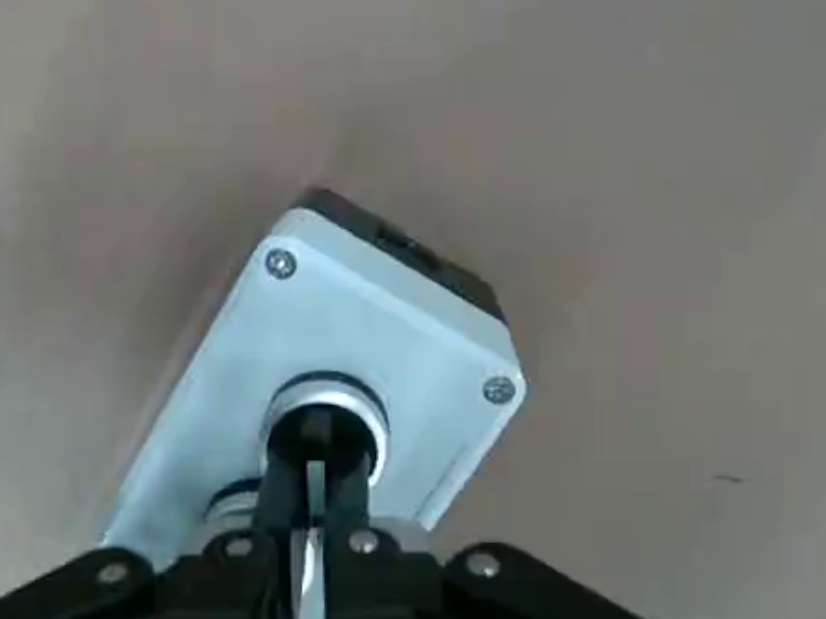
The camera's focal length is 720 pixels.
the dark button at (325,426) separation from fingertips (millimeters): 12
